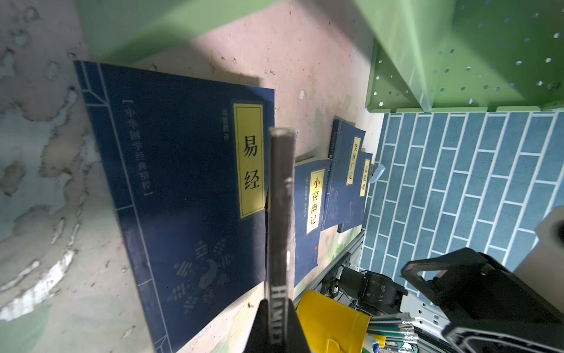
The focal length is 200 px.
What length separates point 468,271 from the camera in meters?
0.18

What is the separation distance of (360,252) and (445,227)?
286mm

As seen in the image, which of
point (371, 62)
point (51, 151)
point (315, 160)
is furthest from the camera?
point (371, 62)

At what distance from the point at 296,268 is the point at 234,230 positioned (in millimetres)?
167

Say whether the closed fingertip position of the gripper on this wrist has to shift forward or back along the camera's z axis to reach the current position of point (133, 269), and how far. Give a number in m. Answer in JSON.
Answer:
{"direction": "forward", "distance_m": 0.025}

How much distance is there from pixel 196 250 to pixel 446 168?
0.78 meters

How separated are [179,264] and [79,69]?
4.42 inches

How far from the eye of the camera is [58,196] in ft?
0.31

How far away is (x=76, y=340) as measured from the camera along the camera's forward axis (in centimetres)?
10.9

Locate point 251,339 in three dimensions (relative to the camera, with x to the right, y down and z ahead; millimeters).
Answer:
(-8, 47, 69)

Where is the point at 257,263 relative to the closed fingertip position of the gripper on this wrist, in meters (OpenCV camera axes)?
(-0.016, 0.016, 0.109)

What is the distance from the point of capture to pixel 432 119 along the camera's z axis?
2.087 feet

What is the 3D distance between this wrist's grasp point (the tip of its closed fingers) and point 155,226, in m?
0.08

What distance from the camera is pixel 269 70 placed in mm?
188

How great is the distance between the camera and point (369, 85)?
443 millimetres

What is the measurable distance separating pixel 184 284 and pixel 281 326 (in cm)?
10.8

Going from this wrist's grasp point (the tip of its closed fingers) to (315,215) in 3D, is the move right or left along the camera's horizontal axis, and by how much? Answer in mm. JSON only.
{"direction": "right", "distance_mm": 65}

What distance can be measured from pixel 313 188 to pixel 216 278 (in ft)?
0.57

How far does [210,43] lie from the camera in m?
0.14

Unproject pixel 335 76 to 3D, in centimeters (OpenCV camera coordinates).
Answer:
(9.5, -16.8, 30.5)

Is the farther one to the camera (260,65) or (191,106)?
(260,65)

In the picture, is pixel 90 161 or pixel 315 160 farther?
pixel 315 160

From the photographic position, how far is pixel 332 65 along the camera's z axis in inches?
11.39

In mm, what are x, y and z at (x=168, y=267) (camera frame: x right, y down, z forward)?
(-72, 47, 134)

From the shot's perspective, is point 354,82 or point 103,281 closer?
point 103,281

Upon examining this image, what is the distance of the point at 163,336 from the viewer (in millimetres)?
144

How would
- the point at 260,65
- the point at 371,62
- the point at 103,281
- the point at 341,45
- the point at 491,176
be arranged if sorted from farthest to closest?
the point at 491,176 > the point at 371,62 > the point at 341,45 > the point at 260,65 > the point at 103,281
